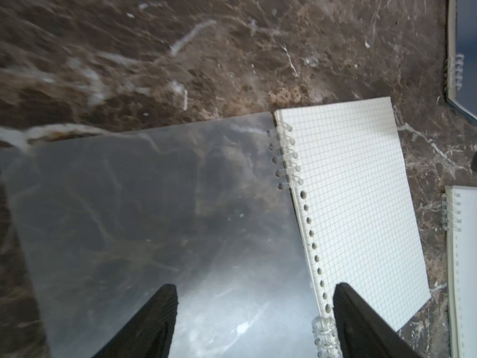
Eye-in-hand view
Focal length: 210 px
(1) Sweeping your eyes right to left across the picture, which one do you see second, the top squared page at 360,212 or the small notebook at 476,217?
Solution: The top squared page
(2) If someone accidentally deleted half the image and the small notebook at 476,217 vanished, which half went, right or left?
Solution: Right
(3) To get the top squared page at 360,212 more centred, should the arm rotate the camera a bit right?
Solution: Yes
